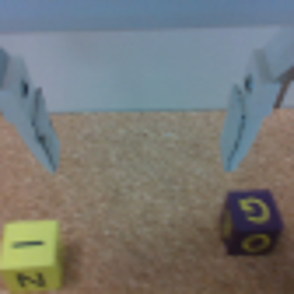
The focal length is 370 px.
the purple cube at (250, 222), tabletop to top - 36 millimetres
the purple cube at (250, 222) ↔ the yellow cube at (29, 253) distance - 149 millimetres
